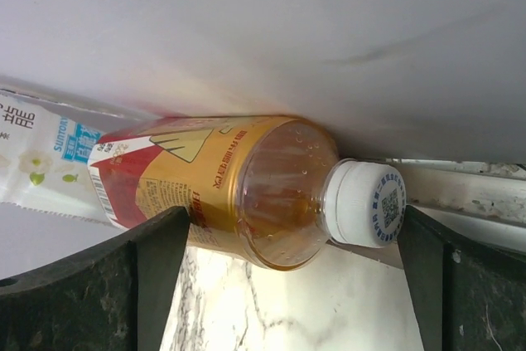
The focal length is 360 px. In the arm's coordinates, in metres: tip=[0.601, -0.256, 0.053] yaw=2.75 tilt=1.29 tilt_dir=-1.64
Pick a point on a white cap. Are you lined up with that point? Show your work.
White cap: at (365, 192)
Where the gripper would land, going straight down: (289, 213)
Offset right in the picture ≈ 0.040 m
Offset up in the picture ≈ 0.003 m
Picture right, in the arm's axes = (cos(yaw), sin(yaw)) = (cos(2.75), sin(2.75)) = (-0.924, 0.382)
Picture up, in the arm's axes = (-sin(yaw), cos(yaw)) = (-0.382, -0.924)
Move = offset right · picture right + offset up · picture up = 0.040 · (-0.924, 0.382) + 0.003 · (-0.382, -0.924) = (-0.038, 0.013) m
Goal = tip + move = (0.601, -0.256) + (-0.038, 0.013) = (0.563, -0.243) m
Distance to move = √((-0.038)² + 0.013²) = 0.040 m
Lined up (within 0.02 m)? 0.040 ≥ 0.02, so no
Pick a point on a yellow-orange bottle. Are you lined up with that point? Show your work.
Yellow-orange bottle: at (260, 179)
Where the gripper would land, going straight down: (289, 213)
Offset right in the picture ≈ 0.007 m (measured in the arm's xy plane; from this camera angle, the point appears left of the landing spot)
Offset up in the picture ≈ 0.010 m
Picture right, in the arm's axes = (cos(yaw), sin(yaw)) = (cos(2.75), sin(2.75)) = (-0.924, 0.382)
Picture up, in the arm's axes = (-sin(yaw), cos(yaw)) = (-0.382, -0.924)
Move = offset right · picture right + offset up · picture up = 0.007 · (-0.924, 0.382) + 0.010 · (-0.382, -0.924) = (-0.010, -0.007) m
Goal = tip + move = (0.601, -0.256) + (-0.010, -0.007) = (0.591, -0.263) m
Distance to move = √((-0.010)² + (-0.007)²) = 0.012 m
Lined up (within 0.02 m)? 0.012 < 0.02, so yes
